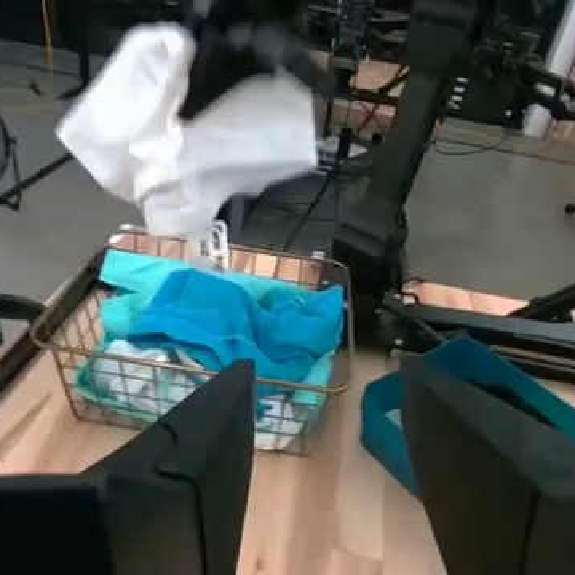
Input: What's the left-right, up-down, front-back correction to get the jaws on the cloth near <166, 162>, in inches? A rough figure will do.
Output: 4 inches to the left, 1 inch up, 12 inches forward
